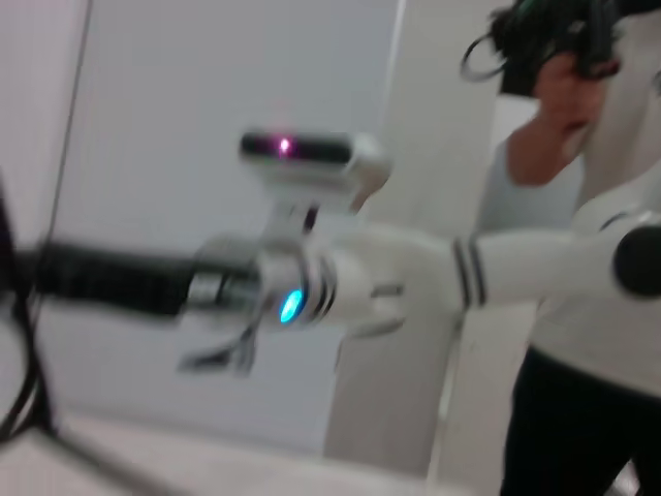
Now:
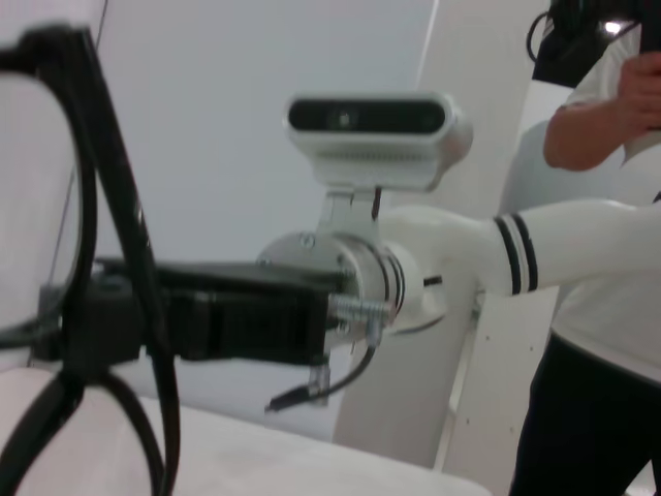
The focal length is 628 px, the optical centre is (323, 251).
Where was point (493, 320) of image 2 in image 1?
[477, 329]
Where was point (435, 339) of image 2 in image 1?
[422, 349]
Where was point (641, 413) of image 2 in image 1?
[616, 416]
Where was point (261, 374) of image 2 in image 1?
[251, 394]
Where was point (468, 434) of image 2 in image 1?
[458, 441]
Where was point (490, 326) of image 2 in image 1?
[474, 334]
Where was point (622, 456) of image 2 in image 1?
[600, 457]
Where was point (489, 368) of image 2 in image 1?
[475, 375]
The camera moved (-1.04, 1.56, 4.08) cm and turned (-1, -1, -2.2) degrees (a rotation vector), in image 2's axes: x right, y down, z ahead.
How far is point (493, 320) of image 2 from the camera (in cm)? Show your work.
In image 1: (477, 329)
Lens distortion: small
With the camera's turn undone = (477, 329) rotated by (1, 1, 2.2) degrees = (485, 324)
Disparity in x = 485 - 493 = -8 px, too small to triangulate
Depth by eye ≈ 177.0 cm
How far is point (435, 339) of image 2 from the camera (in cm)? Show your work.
In image 1: (422, 349)
Lens distortion: small
With the camera's turn undone = (422, 349) rotated by (1, 1, 2.2) degrees = (429, 342)
Disparity in x = 429 - 435 = -6 px, too small to triangulate
Depth by eye ≈ 174.3 cm
